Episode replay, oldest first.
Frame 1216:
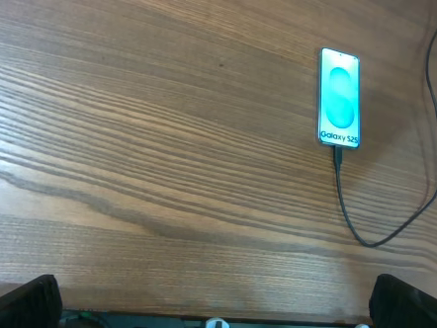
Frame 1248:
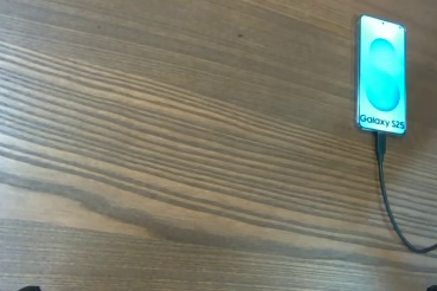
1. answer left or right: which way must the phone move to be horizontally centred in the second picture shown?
left
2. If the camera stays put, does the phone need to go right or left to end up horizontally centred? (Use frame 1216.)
left
